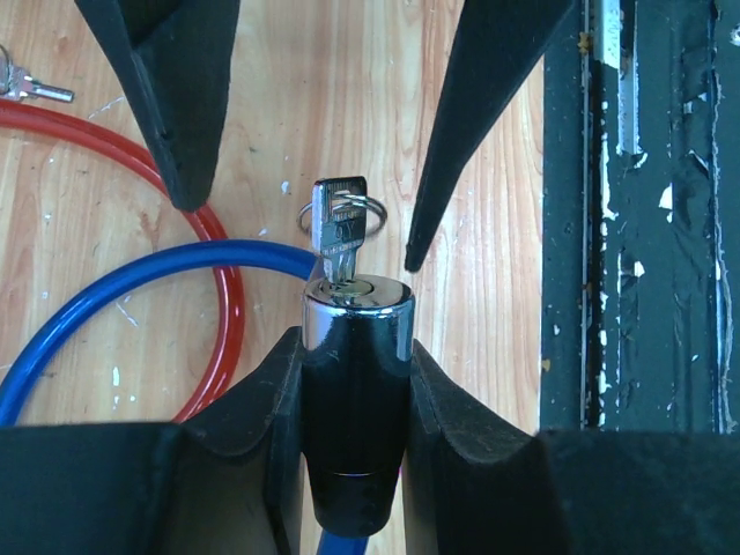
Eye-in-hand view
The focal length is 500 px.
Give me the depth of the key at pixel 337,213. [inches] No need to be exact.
4 inches
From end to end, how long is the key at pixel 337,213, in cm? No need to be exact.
2 centimetres
